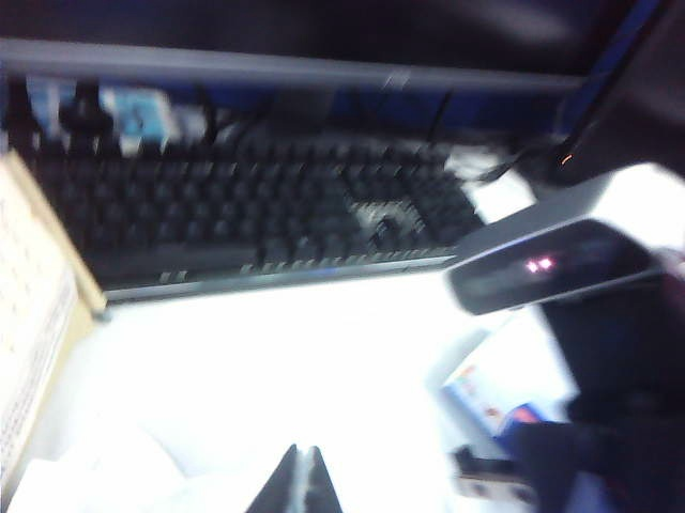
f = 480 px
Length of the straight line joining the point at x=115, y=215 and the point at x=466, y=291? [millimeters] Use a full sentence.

The 3D distance between the point at x=115, y=215 and the point at x=466, y=291 comes to 258 millimetres.

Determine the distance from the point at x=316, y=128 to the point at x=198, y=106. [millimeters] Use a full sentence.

The point at x=316, y=128 and the point at x=198, y=106 sit about 123 millimetres from each other.

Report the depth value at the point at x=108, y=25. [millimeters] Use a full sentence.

The z-distance from the camera to the point at x=108, y=25 is 259 millimetres.

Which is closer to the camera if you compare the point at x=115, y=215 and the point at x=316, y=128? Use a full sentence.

The point at x=115, y=215 and the point at x=316, y=128 differ in depth, and the closer of them is the point at x=115, y=215.

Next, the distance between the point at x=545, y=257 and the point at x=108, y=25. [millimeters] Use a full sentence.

A straight line from the point at x=545, y=257 to the point at x=108, y=25 would be 251 millimetres long.

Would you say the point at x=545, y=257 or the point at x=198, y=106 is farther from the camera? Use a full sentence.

Of the point at x=545, y=257 and the point at x=198, y=106, the one sitting further away is the point at x=198, y=106.

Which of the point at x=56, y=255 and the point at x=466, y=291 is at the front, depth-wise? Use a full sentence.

Looking at the point at x=56, y=255 and the point at x=466, y=291, what sits nearer the lens is the point at x=466, y=291.

